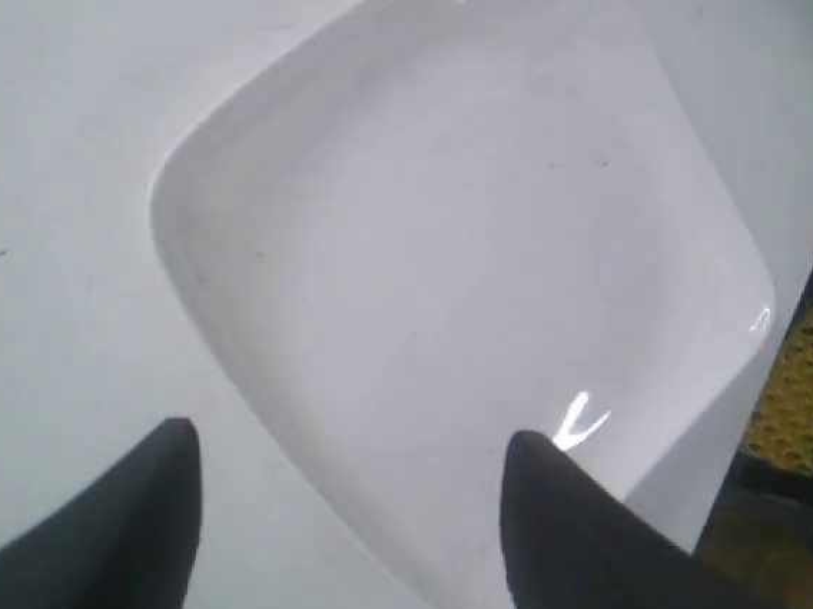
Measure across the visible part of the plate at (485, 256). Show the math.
True size ~ 23.7 cm
Edges: (312, 40), (645, 473)
Size in pixels = sqrt((645 - 312)**2 + (473 - 40)**2) = 546 px
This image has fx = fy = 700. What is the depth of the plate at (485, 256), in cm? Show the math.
Distance = focal length * true size / size in pixels = 700 * 23.7 / 546 = 30.4 cm
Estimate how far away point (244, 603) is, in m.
0.26
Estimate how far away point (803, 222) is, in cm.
37.5
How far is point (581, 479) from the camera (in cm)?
10.5
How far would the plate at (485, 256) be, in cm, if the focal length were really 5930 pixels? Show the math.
Distance = focal length * true size / size in pixels = 5930 * 23.7 / 546 = 257.4 cm
